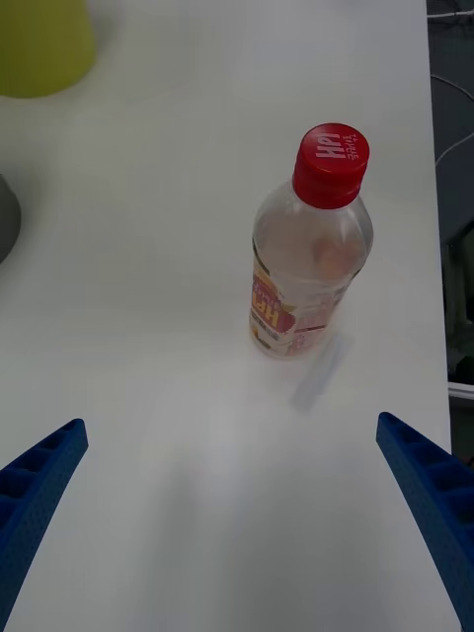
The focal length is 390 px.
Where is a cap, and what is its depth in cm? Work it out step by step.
Location: (328, 165)
Opposite edges: (317, 206), (343, 124)
Apparent span = √((343 − 317)² + (206 − 124)²) = 86 px
Physical span ≈ 3.6 cm
Depth = focal length × physical span ÷ apparent span = 390 × 3.6 ÷ 86 = 16.3 cm
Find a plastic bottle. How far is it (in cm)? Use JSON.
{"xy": [308, 242], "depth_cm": 19.7}
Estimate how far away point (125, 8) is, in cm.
53.9
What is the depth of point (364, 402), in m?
0.33
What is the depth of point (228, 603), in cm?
28.0
